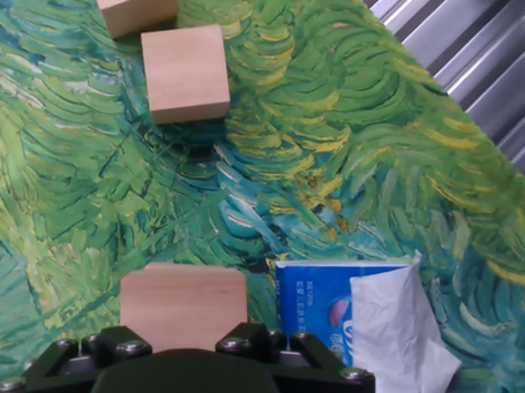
Do you know how wide the light tan block at pixel (182, 52) is in cm? -> Around 6 cm.
Please report the distance between the lens and the blue packet at pixel (313, 282). Answer in cm. -> Around 38 cm.
How much distance separates the camera from the light tan block at pixel (182, 52) in cm? -> Around 39 cm.
